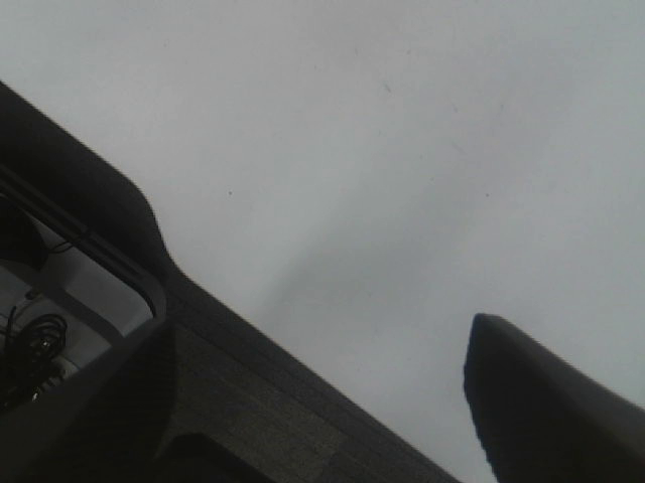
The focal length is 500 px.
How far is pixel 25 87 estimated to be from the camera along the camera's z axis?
0.28 meters

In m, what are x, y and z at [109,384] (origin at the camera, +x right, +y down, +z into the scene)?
(-0.036, 0.027, 0.085)

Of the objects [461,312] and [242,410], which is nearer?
[461,312]

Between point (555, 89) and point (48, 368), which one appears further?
point (48, 368)

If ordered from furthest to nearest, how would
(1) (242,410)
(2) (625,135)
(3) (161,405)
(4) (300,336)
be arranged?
1. (1) (242,410)
2. (2) (625,135)
3. (4) (300,336)
4. (3) (161,405)

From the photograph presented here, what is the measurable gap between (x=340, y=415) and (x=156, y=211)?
971 millimetres

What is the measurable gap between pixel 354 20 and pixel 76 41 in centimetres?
15.7

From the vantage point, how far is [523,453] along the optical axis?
9.4cm

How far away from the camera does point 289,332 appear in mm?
303

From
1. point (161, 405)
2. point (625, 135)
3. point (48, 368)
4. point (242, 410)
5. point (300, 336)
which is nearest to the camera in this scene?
point (161, 405)

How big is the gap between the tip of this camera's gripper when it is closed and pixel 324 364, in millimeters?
195

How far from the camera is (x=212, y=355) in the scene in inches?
43.10

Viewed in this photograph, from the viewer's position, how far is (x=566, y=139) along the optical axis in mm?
328

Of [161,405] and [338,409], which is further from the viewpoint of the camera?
[338,409]

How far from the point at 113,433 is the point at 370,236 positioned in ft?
0.77

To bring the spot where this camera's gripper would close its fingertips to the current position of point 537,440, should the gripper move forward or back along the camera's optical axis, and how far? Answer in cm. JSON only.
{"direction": "back", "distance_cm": 3.1}

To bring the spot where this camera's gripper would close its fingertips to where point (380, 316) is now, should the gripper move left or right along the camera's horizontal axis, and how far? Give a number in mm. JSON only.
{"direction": "right", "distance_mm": 36}

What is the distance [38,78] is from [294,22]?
5.71 inches

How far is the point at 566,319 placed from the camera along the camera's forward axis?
333mm

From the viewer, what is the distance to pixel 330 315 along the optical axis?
1.004ft

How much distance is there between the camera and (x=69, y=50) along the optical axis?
0.915 ft

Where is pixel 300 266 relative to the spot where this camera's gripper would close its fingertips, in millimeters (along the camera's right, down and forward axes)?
(-13, -5, 182)

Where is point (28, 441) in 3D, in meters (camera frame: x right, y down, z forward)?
(-0.040, 0.030, 0.068)

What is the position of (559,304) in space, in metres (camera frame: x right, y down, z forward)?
(0.155, 0.054, 0.331)

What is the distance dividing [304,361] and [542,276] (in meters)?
0.16

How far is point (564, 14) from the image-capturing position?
32.4cm

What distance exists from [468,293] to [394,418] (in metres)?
0.09
